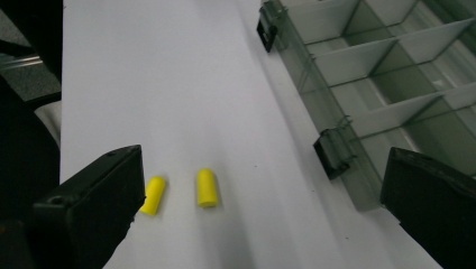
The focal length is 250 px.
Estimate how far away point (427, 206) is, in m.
0.066
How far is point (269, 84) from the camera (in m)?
0.201
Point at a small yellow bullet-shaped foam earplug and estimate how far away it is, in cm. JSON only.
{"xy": [156, 185], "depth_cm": 15.7}
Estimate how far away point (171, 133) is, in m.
0.182
